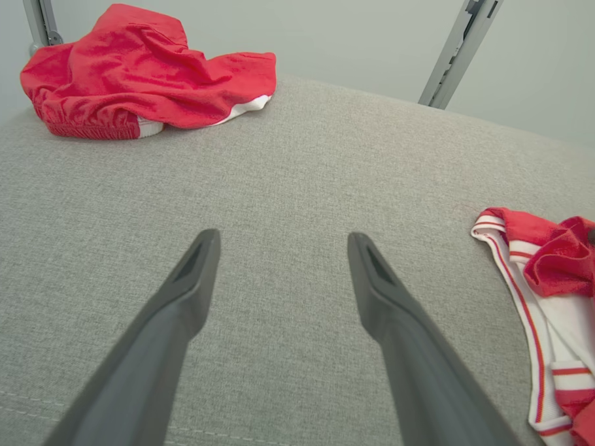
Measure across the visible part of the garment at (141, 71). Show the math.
True span ≈ 27.0 cm
Opposite edges: (21, 71), (274, 71)
Apparent span = 274 - 21 = 253 px
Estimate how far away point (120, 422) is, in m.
0.06
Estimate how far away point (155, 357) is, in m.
0.07
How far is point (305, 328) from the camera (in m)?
0.19
